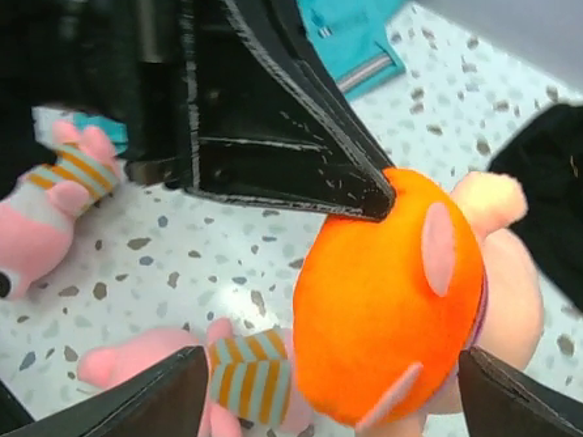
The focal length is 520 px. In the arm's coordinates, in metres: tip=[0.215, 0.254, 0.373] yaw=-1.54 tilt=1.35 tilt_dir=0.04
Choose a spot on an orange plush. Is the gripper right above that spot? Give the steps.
Orange plush: at (390, 292)
Spot straight below the gripper: (333, 394)
Error right in the picture ≈ 0.020 m
Error up in the picture ≈ 0.026 m
Picture right, in the arm's axes = (cos(yaw), sin(yaw)) = (cos(-1.54), sin(-1.54)) = (0.031, -1.000)
Picture up, in the arm's axes = (-sin(yaw), cos(yaw)) = (1.000, 0.031)
Move = error right × picture right + error up × picture up = 0.020 × (0.031, -1.000) + 0.026 × (1.000, 0.031) = (0.027, -0.019) m
Goal = tip + move = (0.215, 0.254) + (0.027, -0.019) = (0.242, 0.235) m
Length of the move = √(0.027² + (-0.019)²) = 0.033 m
Lined up (within 0.02 m)? 0.033 ≥ 0.02, so no
